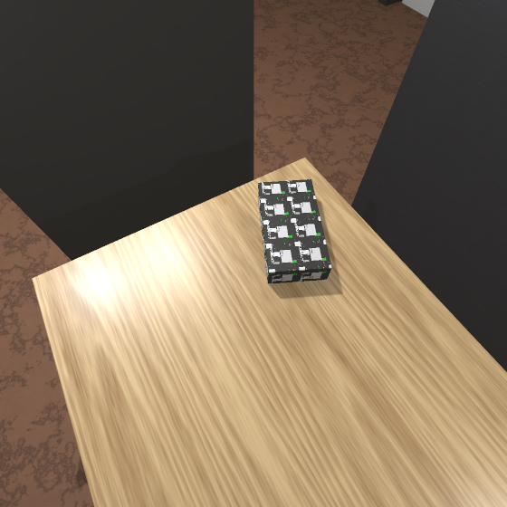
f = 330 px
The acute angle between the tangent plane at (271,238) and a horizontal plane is 0°.
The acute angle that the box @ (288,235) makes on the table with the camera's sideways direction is 85°.
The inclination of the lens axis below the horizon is 60°.
